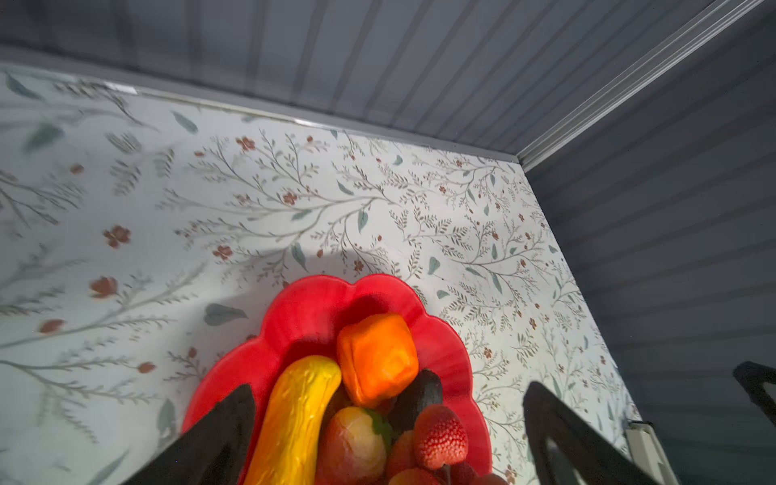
Relative to the gripper, how far over to the left or right is the dark avocado at (421, 395)?
Answer: 1.3 inches right.
Estimate the left/right move needed to align the gripper with the red flower-shaped fruit bowl at (321, 304).
Answer: 2.3 inches left.
By how much should the gripper move forward to bring its tips level with the red flower-shaped fruit bowl at (321, 304)?
Answer: 5.4 inches.
Would a 2 inches advance of the TCP along its approach vector fall short of the dark avocado at (421, 395)? Write 1 for yes and 0 for no.
Answer: 1
